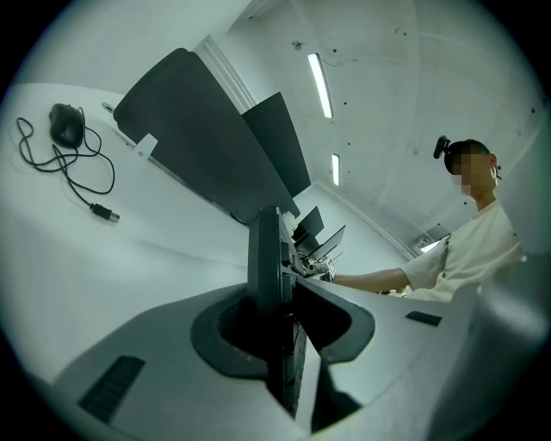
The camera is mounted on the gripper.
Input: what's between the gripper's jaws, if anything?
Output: a dark, slim upright object
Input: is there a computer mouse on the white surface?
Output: yes, a black one
Input: Need the closer of the spot @ (267,257) and pixel (214,240) to the camera.
Output: the spot @ (267,257)
Input: From this vantage point, how far off is pixel (367,192) in feet?
Output: 12.3 ft
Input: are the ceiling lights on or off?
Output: they're on
Input: Can you measure the spot @ (267,257) to pixel (366,162) in feet?
Output: 13.2 ft
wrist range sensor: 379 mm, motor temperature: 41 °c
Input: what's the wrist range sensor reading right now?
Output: 379 mm
